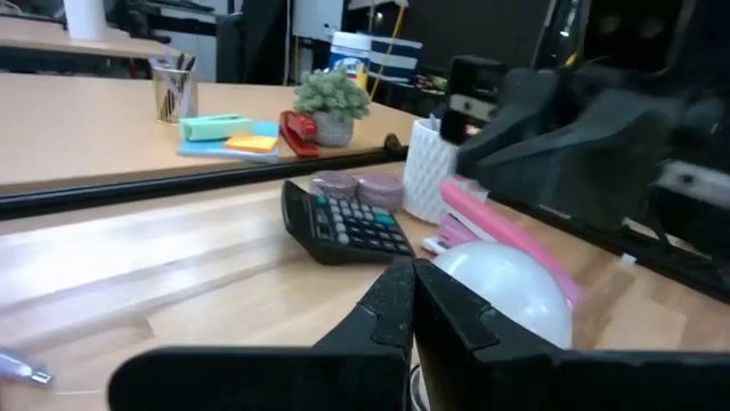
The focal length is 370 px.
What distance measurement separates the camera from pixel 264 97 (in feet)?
3.550

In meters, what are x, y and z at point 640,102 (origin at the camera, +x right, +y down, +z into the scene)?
(0.110, -0.043, 0.148)

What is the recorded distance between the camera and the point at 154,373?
0.035 m

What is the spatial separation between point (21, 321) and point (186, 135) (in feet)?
1.352

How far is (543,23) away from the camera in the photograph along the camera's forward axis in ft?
9.457

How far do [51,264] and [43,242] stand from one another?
4.0 cm

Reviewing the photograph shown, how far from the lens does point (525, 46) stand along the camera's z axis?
9.623 feet

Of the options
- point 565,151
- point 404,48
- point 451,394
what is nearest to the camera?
point 451,394

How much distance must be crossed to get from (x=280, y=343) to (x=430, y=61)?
271.0 cm

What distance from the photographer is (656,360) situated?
0.034 meters

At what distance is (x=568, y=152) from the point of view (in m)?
0.145

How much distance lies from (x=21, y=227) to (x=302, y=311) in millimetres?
289

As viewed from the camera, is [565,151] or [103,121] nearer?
[565,151]

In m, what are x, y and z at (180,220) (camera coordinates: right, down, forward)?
(-0.207, 0.013, 0.406)

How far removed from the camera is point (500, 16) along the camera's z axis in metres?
2.835

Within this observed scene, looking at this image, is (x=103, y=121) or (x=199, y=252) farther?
(x=103, y=121)

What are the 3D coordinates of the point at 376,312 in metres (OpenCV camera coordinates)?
(0.002, 0.019, 0.070)

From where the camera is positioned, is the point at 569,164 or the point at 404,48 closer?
the point at 569,164

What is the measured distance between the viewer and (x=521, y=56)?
9.761ft

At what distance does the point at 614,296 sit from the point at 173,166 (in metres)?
0.587

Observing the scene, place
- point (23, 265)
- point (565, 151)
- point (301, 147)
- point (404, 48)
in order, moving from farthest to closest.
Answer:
point (404, 48) > point (301, 147) > point (23, 265) > point (565, 151)

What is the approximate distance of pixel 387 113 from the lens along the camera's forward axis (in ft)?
3.696

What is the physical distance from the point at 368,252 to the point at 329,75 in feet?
1.397
